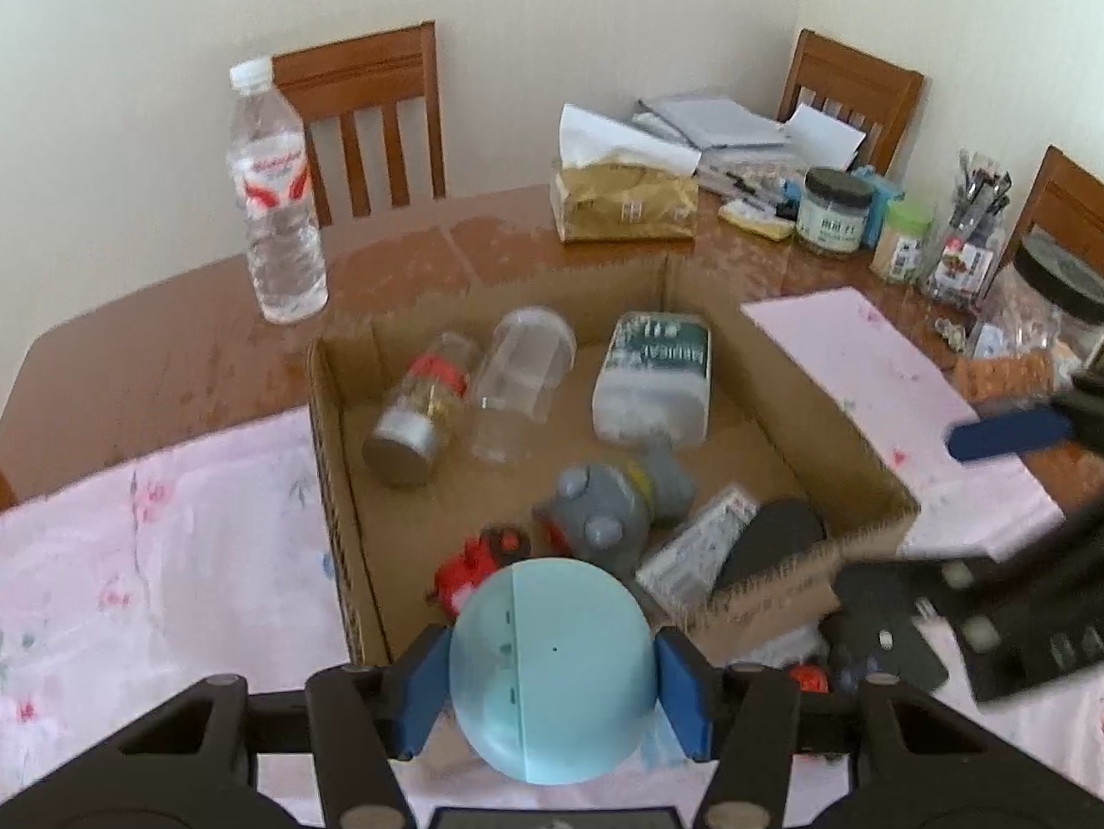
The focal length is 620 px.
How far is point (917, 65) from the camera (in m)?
0.909
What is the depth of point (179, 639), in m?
0.282
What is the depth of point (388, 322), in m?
0.355
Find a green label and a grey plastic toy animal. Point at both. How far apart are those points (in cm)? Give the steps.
Green label: at (647, 339), depth ≈ 35.5 cm
Grey plastic toy animal: at (601, 512), depth ≈ 27.9 cm
Gap in the image plane ≈ 10.4 cm
Depth gap = 35.5 − 27.9 = 7.6 cm
Straight-line distance = √(gap in the image plane² + depth gap²) = √(10.4² + 7.6²) = 12.9 cm
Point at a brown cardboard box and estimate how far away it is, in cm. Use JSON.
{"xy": [777, 437], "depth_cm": 34.8}
